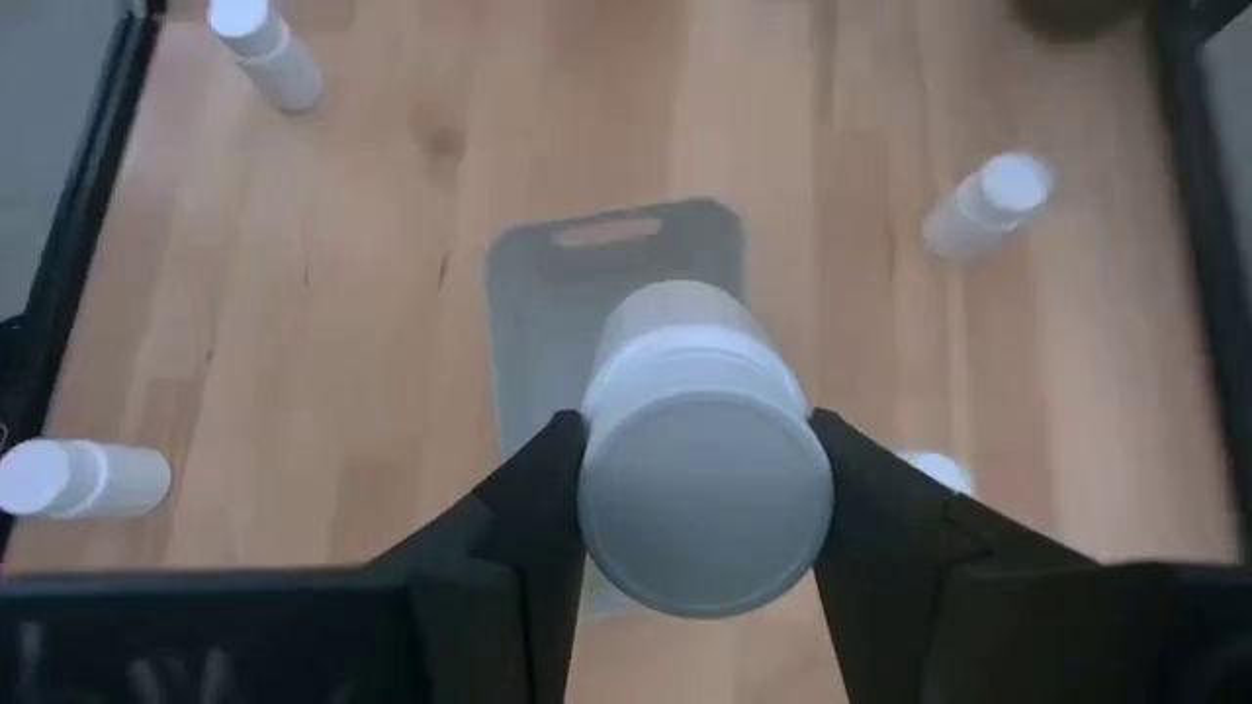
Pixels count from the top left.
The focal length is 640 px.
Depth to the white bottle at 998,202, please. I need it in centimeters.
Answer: about 35 centimeters
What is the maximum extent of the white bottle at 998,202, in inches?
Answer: about 3 inches
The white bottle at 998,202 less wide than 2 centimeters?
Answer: no
